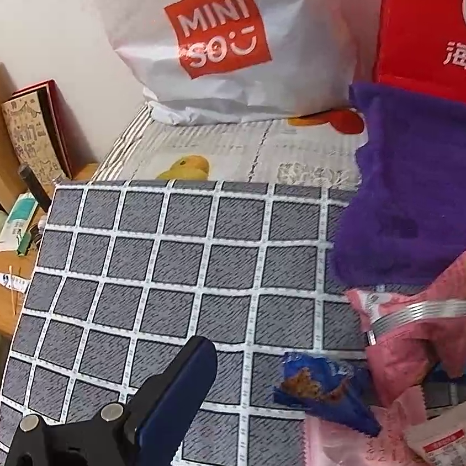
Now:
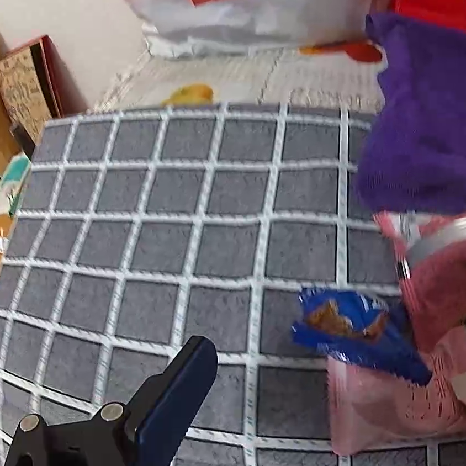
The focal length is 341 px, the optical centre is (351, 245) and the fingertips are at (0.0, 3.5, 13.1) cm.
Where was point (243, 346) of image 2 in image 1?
[237, 399]
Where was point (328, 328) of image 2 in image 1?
[302, 391]
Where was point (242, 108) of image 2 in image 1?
[235, 187]
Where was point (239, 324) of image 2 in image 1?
[233, 381]
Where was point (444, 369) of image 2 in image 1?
[397, 422]
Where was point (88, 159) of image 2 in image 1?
[99, 226]
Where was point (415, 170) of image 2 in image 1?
[382, 251]
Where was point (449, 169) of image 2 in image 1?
[412, 251]
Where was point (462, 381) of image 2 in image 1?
[414, 431]
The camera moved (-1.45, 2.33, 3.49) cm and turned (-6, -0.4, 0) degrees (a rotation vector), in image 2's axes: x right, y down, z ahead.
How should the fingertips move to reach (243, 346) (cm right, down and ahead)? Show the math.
In image 1: (237, 399)
Lens distortion: too large to triangulate
Depth: about 15.4 cm
Right of the camera: about -5.2 cm
Down from the camera: about 4.9 cm
From the fingertips = (right, down, depth) - fingertips = (-5.2, 4.9, 15.4) - (0.0, 3.5, 13.1) = (-5.2, 1.4, 2.3) cm
Between the fingers? no
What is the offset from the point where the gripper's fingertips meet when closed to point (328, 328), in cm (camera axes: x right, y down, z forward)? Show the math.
In image 1: (302, 391)
Lens distortion: too large to triangulate
Depth: about 13.3 cm
Right of the camera = (x - centre x) * depth / focal length = (328 - 351) * 13.3 / 341 = -0.9 cm
Down from the camera = (y - centre y) * depth / focal length = (328 - 245) * 13.3 / 341 = 3.2 cm
From the fingertips = (right, down, depth) - fingertips = (-0.9, 3.2, 13.3) - (0.0, 3.5, 13.1) = (-0.9, -0.3, 0.2) cm
Between the fingers? yes
